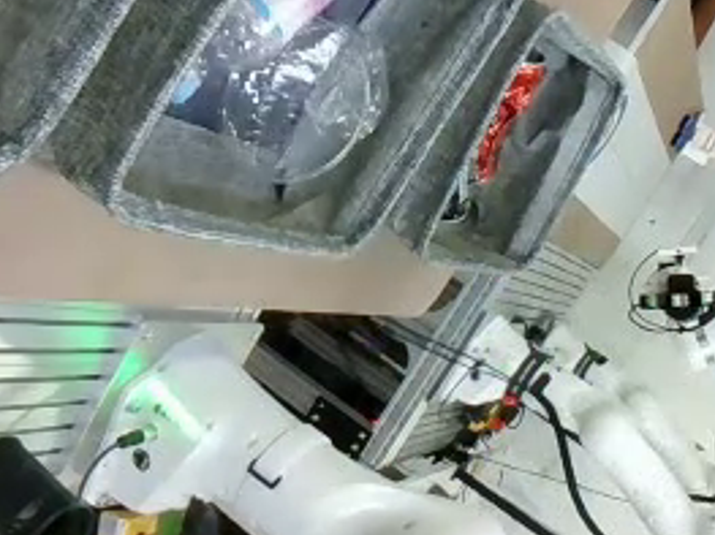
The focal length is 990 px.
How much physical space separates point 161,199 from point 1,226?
0.083 metres

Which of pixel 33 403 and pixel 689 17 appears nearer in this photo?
pixel 33 403

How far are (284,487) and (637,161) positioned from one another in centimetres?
183.5

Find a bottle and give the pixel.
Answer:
(270, 9)

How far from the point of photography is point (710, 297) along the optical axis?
1.880 m

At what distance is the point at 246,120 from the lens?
0.584 m

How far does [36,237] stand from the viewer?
0.496 metres

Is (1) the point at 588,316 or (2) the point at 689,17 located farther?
(1) the point at 588,316

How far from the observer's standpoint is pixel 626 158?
2363mm

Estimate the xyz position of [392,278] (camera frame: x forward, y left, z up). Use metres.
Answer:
(0.960, -0.034, -0.011)

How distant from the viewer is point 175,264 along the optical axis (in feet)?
2.047

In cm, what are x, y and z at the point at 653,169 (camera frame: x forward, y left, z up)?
(273.8, -84.8, 28.3)

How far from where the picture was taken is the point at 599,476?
2.149 metres

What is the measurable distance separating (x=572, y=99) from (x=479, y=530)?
0.424 m

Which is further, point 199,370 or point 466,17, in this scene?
point 199,370

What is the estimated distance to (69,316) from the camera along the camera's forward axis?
81.5 cm

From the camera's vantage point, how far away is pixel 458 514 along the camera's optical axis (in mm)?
930

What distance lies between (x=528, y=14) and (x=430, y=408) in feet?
4.812
